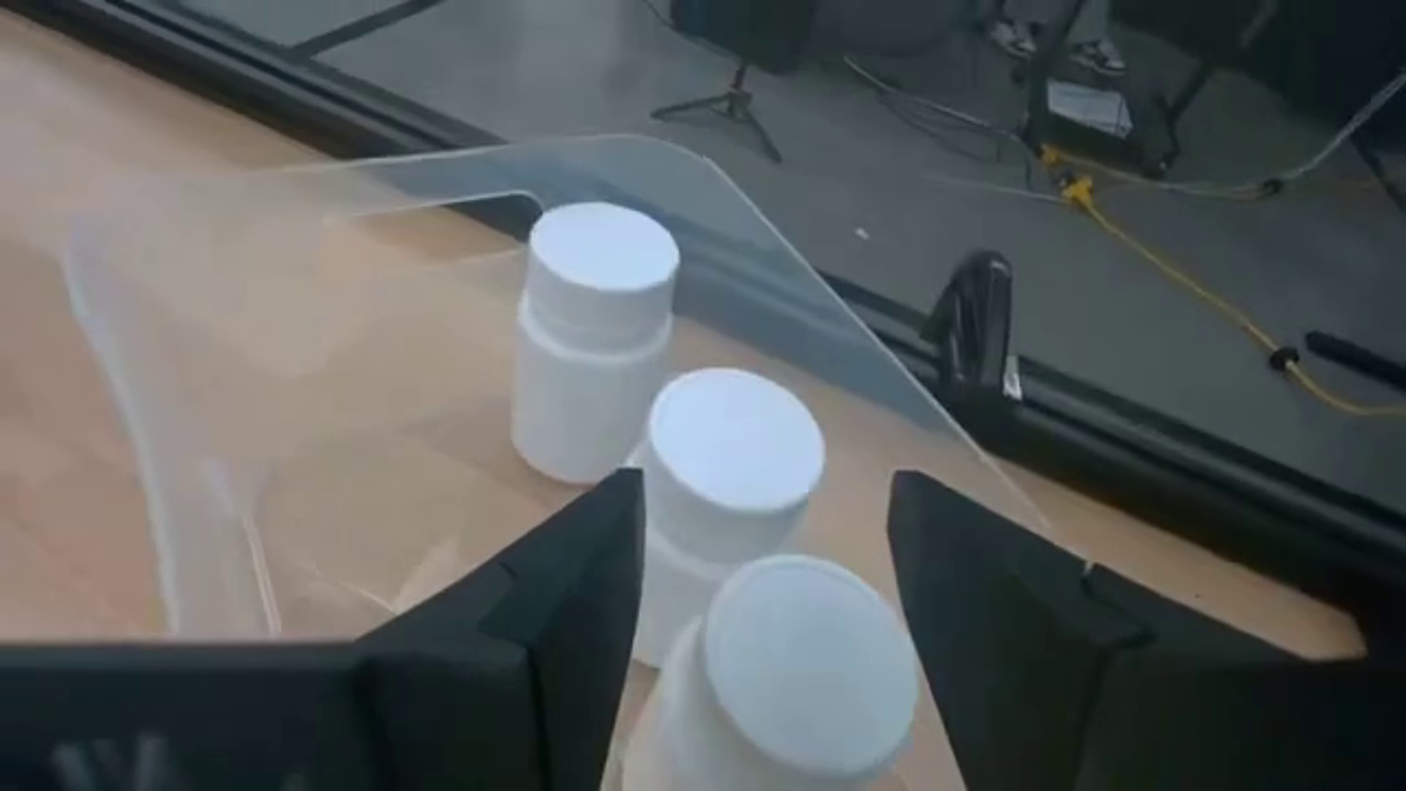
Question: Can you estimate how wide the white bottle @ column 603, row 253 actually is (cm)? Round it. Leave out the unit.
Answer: 4

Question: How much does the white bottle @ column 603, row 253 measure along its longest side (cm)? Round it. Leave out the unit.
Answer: 8

